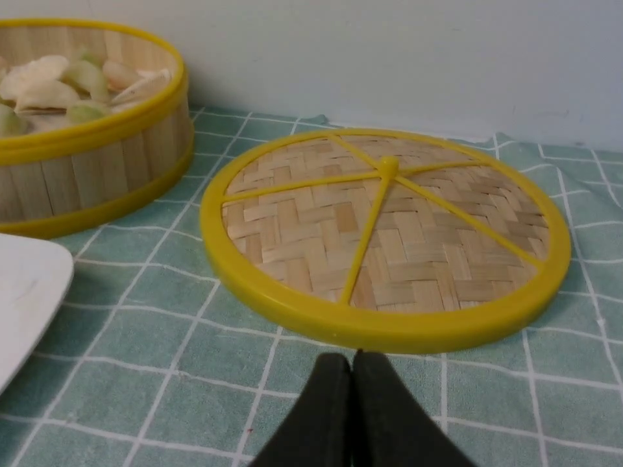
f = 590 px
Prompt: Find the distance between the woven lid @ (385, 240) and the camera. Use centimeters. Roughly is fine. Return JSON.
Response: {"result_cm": 35}

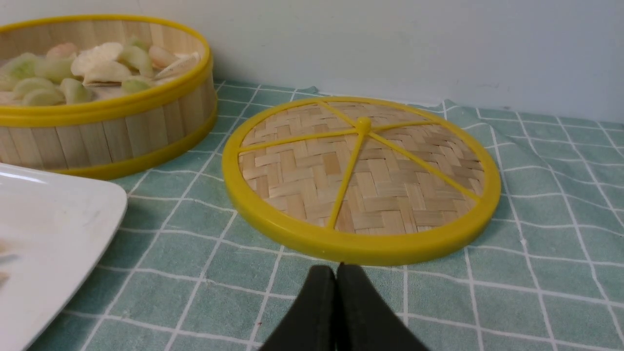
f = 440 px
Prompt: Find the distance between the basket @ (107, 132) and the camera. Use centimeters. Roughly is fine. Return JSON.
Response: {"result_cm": 36}

